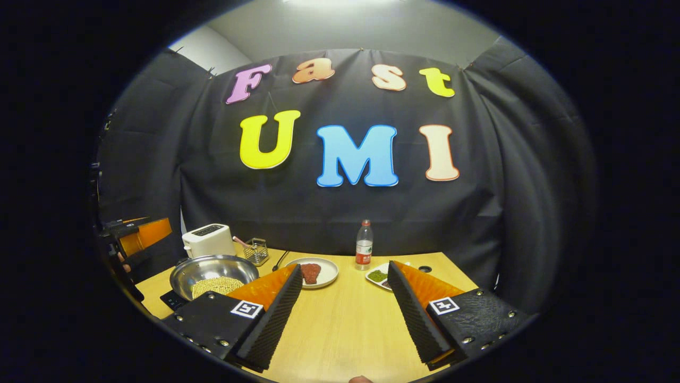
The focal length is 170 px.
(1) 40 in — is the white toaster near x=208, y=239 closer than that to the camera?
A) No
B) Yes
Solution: B
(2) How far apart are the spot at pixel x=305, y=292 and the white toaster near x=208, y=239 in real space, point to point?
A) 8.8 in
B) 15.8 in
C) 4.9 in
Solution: B
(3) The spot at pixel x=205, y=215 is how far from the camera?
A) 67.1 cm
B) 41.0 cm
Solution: A
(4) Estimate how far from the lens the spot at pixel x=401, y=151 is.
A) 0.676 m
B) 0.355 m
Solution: A
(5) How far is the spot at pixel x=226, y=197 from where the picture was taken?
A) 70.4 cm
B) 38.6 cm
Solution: A
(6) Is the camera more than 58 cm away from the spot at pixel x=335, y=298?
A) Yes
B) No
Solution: B
